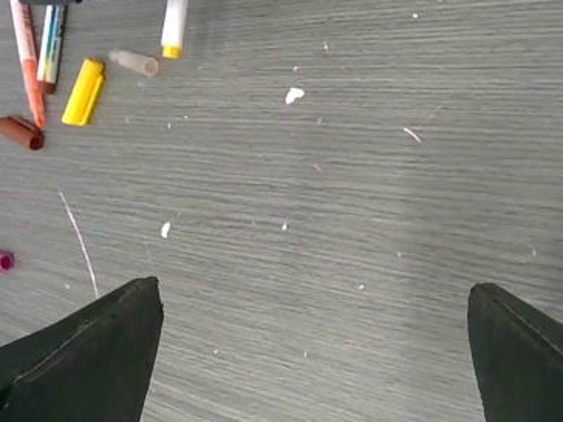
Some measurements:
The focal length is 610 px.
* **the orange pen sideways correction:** 19cm left.
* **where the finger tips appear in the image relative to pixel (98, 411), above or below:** Above.
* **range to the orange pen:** 39cm.
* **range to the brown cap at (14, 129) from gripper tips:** 32cm.
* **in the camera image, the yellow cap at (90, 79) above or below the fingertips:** Above.
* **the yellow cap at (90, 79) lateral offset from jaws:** 13cm left.
